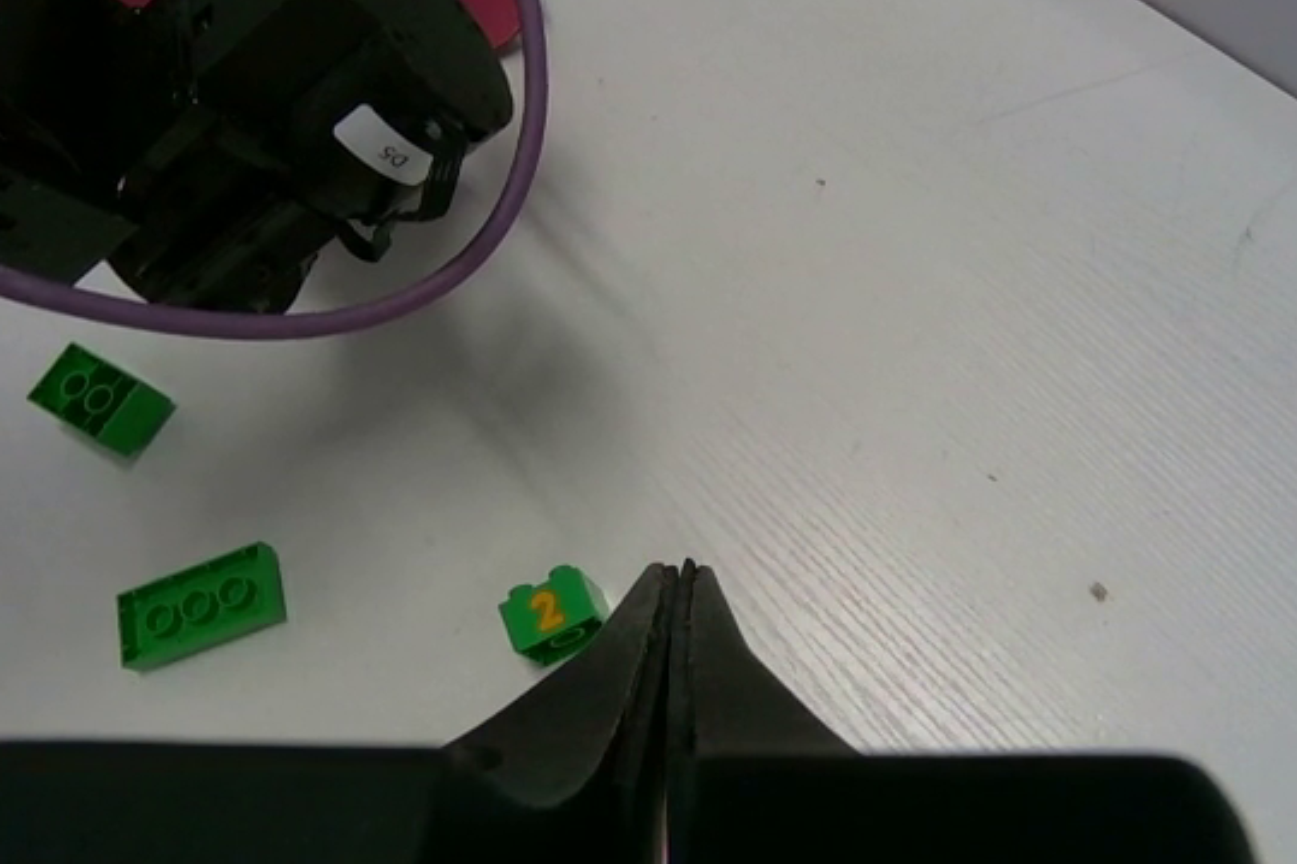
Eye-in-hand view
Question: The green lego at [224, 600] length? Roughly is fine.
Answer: around 7 cm

